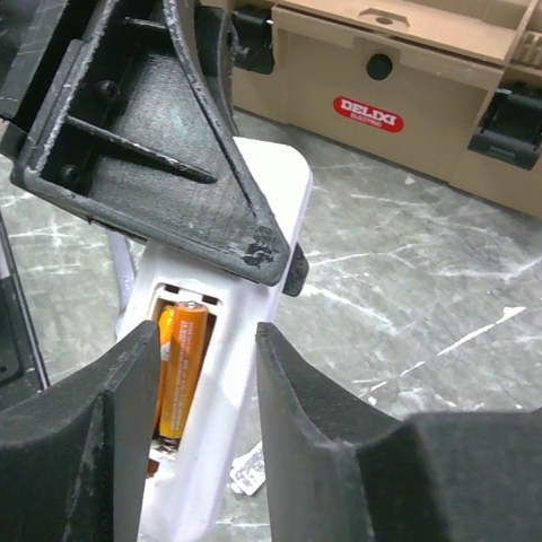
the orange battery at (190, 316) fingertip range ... 0.6 cm.
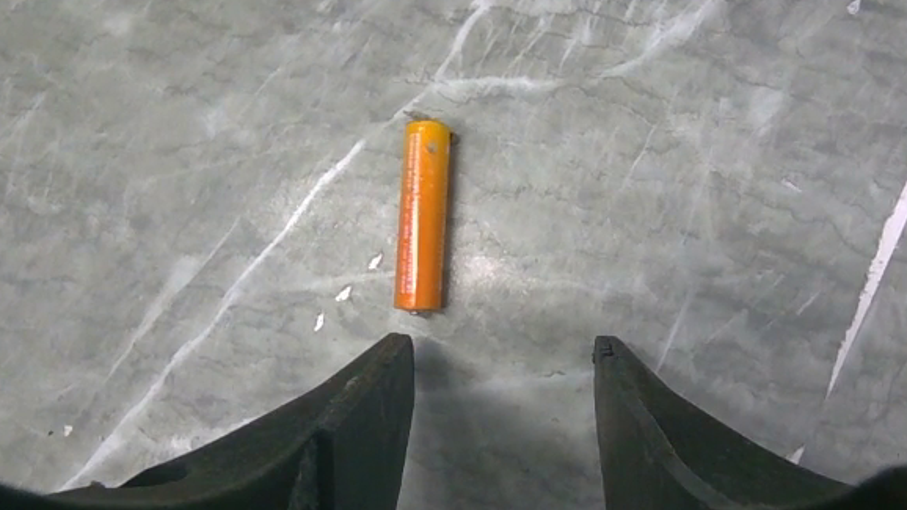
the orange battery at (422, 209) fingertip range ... 3.5 cm.
